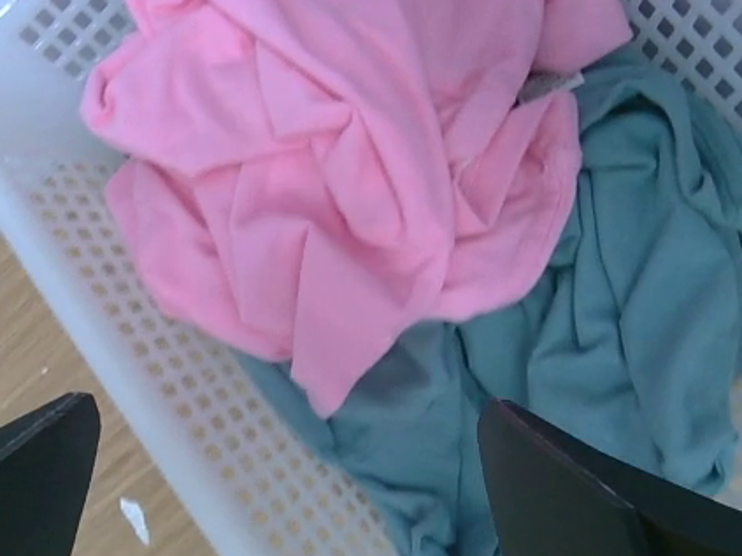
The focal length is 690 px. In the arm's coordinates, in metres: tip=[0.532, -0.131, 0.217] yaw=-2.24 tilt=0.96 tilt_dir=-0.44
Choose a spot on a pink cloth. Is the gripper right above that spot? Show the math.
Pink cloth: at (337, 181)
Where the gripper would land: (389, 387)
Error right in the image ≈ -0.013 m
Error up in the image ≈ 0.076 m
Image right, in the arm's axes = (cos(yaw), sin(yaw)) = (cos(-2.24), sin(-2.24)) = (-0.620, -0.784)
Image up, in the arm's axes = (-sin(yaw), cos(yaw)) = (0.784, -0.620)
Move = error right · image right + error up · image up = -0.013 · (-0.620, -0.784) + 0.076 · (0.784, -0.620) = (0.068, -0.037) m
Target = tip + move = (0.532, -0.131) + (0.068, -0.037) = (0.600, -0.168) m
Length of the move = √(0.068² + (-0.037)²) = 0.077 m
Lined up (within 0.02 m)? 0.077 ≥ 0.02, so no
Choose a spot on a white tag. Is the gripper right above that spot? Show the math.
White tag: at (541, 85)
Where the gripper would land: (389, 387)
Error right in the image ≈ 0.059 m
Error up in the image ≈ 0.116 m
Image right, in the arm's axes = (cos(yaw), sin(yaw)) = (cos(-2.24), sin(-2.24)) = (-0.620, -0.784)
Image up, in the arm's axes = (-sin(yaw), cos(yaw)) = (0.784, -0.620)
Move = error right · image right + error up · image up = 0.059 · (-0.620, -0.784) + 0.116 · (0.784, -0.620) = (0.054, -0.118) m
Target = tip + move = (0.532, -0.131) + (0.054, -0.118) = (0.586, -0.249) m
Length of the move = √(0.054² + (-0.118)²) = 0.130 m
Lined up (within 0.02 m)? 0.130 ≥ 0.02, so no
